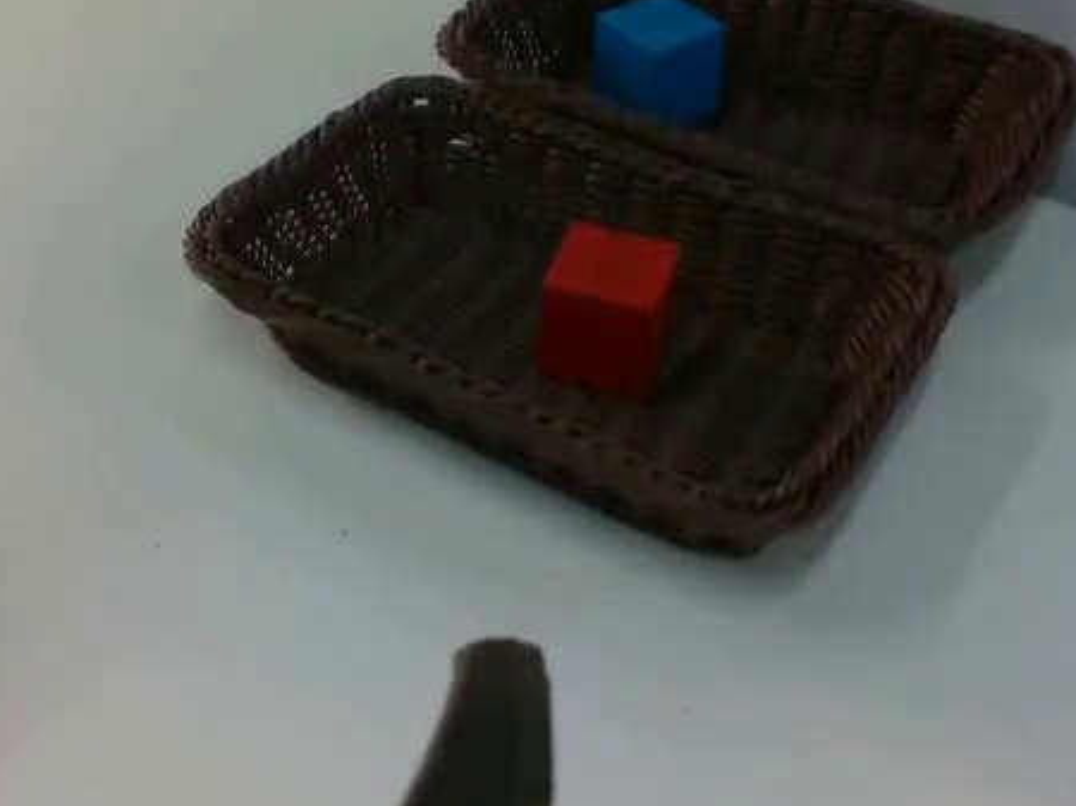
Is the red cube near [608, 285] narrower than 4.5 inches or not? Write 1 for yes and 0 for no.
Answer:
1
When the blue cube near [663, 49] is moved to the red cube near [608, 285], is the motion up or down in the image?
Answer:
Down
